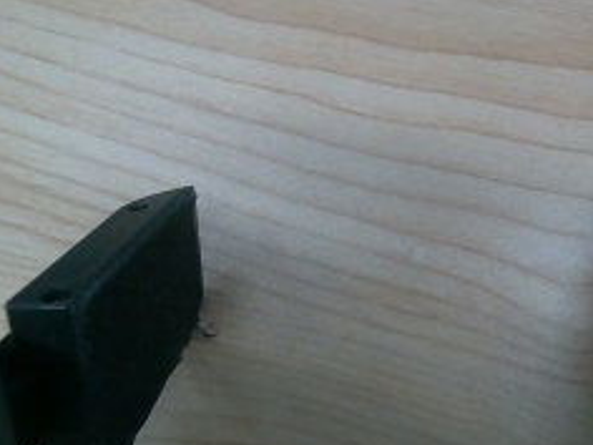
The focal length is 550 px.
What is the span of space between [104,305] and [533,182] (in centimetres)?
8.3

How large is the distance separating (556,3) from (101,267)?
120 mm

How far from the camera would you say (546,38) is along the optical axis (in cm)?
12.2

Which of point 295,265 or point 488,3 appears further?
point 488,3

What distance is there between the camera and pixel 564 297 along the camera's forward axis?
0.316 ft

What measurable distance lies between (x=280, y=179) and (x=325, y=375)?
4.1 centimetres

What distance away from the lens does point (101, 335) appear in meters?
0.066

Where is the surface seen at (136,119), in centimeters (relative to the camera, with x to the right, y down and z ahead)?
(-3.5, -2.3, 12.5)

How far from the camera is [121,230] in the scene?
0.077 meters

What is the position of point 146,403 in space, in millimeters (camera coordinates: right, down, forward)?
(-19, 24, 76)

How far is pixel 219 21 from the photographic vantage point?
0.136 metres

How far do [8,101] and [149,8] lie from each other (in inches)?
1.55

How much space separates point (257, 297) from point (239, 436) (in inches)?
0.94

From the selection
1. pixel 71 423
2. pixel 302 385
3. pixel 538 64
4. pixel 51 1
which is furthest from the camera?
pixel 51 1

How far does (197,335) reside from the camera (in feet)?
0.338

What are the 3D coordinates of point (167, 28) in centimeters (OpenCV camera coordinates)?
(-3.1, -4.8, 13.7)

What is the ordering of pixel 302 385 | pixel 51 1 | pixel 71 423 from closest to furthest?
pixel 71 423, pixel 302 385, pixel 51 1

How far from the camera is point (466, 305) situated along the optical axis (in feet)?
0.322

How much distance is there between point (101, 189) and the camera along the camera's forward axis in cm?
11.9

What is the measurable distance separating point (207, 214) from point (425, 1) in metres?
0.075

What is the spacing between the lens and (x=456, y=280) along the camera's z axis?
10.0 cm

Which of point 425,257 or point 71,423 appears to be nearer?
point 71,423

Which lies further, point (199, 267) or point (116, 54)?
point (116, 54)
